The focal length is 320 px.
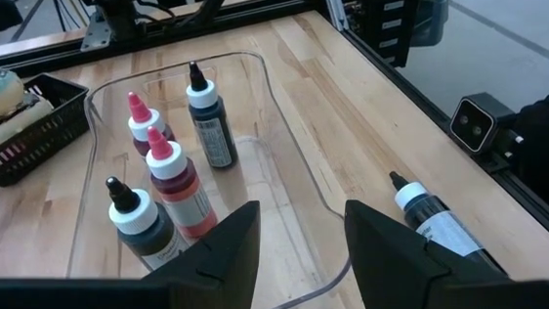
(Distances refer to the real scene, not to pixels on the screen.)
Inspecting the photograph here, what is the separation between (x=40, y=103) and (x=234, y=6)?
1.307 feet

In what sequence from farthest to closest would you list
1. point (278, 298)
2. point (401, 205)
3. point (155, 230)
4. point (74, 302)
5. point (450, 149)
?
point (450, 149), point (401, 205), point (278, 298), point (155, 230), point (74, 302)

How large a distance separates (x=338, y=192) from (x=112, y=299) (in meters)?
0.294

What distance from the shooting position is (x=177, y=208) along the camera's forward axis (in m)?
0.261

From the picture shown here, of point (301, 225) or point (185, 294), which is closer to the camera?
point (185, 294)

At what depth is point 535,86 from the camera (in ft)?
5.377

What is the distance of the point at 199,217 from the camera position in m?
0.278

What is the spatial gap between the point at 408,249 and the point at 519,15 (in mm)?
2858

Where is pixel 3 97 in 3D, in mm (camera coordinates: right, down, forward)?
(-294, -62, 341)

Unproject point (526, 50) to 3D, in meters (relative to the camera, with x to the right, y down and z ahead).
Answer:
(1.510, -0.625, 1.871)

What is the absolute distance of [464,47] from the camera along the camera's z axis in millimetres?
1956

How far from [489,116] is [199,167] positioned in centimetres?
30.1

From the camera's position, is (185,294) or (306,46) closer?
(185,294)

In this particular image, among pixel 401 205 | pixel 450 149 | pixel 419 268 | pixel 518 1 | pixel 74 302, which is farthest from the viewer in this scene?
pixel 518 1

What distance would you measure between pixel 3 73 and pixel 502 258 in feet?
1.758

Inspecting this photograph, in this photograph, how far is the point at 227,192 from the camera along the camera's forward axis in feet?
1.089

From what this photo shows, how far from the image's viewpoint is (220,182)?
34.3cm

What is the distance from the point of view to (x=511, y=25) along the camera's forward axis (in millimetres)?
2085

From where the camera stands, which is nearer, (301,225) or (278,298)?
(278,298)

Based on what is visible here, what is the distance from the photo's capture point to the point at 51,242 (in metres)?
0.310

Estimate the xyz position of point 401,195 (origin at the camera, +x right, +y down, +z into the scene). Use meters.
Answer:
(0.112, 0.036, 0.278)

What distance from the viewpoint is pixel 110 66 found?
0.552m

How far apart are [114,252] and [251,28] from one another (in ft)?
1.506
